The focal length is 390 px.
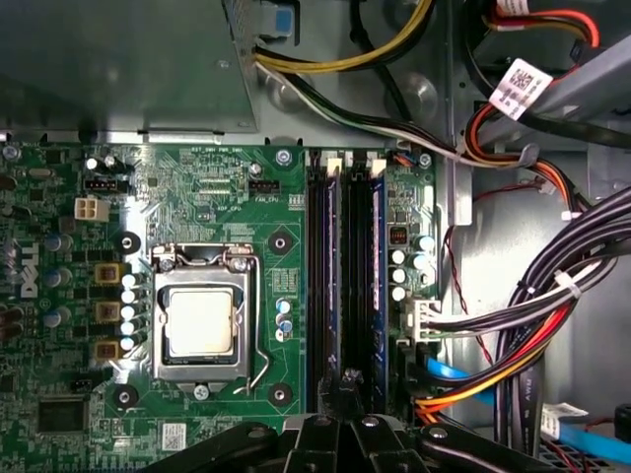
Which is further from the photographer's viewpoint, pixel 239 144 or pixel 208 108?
pixel 239 144

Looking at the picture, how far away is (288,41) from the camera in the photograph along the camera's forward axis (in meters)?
0.212

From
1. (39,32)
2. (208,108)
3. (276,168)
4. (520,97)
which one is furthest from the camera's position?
(276,168)

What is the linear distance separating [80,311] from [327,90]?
0.170m

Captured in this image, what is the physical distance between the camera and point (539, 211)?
22.4cm

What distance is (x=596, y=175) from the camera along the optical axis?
0.533 feet

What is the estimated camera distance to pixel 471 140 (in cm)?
18.0

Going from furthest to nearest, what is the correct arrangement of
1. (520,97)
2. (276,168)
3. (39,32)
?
(276,168) → (520,97) → (39,32)

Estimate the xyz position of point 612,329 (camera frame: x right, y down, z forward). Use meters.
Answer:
(0.175, 0.052, 0.227)

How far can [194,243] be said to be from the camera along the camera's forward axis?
0.624ft

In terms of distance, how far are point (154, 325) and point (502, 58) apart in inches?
8.79

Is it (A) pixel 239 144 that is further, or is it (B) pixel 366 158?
(A) pixel 239 144

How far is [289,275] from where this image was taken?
19.6 cm

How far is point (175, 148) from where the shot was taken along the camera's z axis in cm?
19.5

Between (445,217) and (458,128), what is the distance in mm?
48

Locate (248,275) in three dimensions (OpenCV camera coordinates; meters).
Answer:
(-0.032, 0.016, 0.191)

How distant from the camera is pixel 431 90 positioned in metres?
0.215

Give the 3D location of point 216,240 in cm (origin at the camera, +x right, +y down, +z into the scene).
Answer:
(-4.9, 0.0, 19.5)

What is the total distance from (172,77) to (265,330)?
0.394 feet

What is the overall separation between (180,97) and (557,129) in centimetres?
14.6

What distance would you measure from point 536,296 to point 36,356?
0.228 metres

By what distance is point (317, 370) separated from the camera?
7.53 inches

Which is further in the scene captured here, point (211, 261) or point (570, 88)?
point (211, 261)
